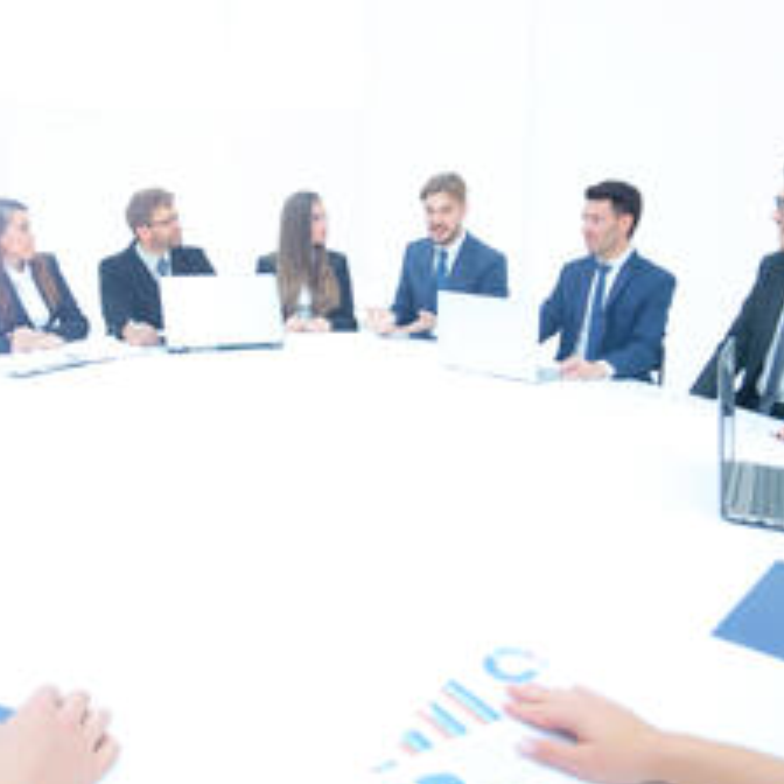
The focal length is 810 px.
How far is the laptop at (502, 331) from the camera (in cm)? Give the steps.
Edges: (435, 341), (549, 353)
True span ≈ 36.9 cm
Apparent span = √((549 − 435)² + (353 − 341)²) = 115 px
Distance = focal length × true span ÷ apparent span = 810 × 36.9 ÷ 115 = 259.9 cm
